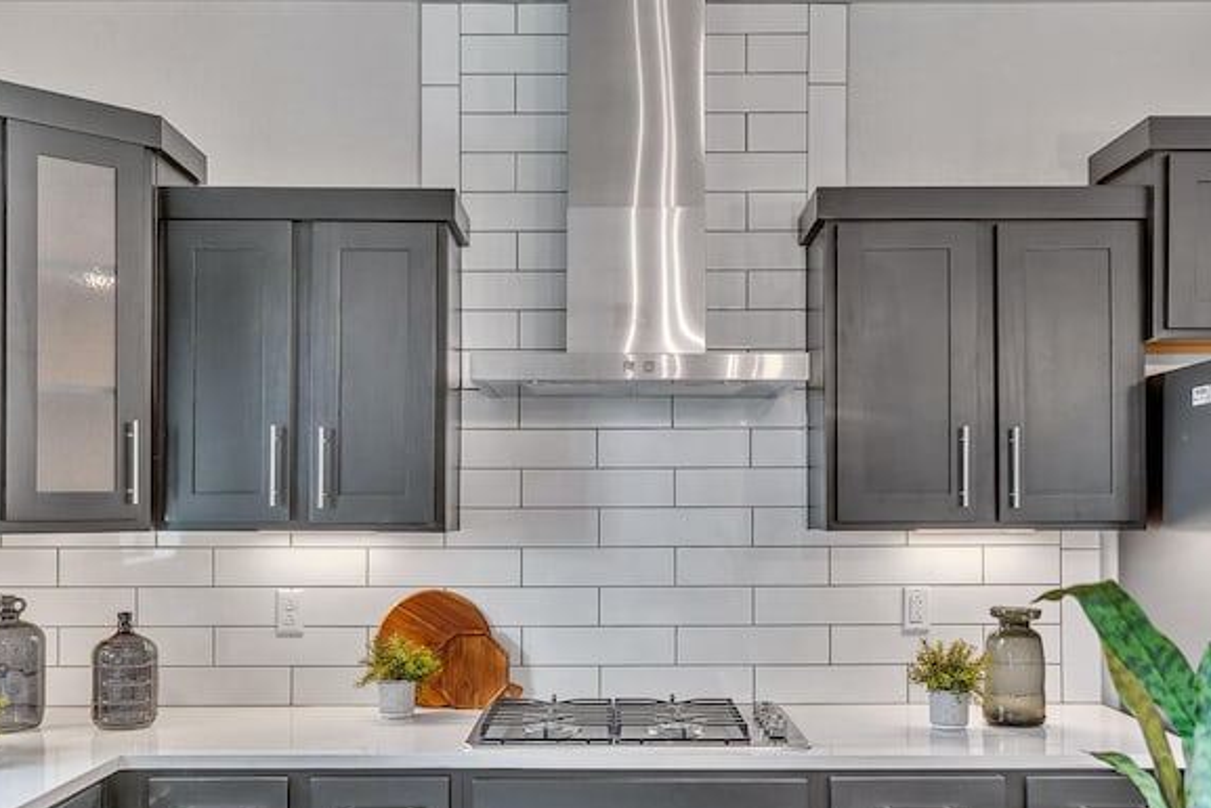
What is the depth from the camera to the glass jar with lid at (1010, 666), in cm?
298.0
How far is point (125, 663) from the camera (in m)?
2.98
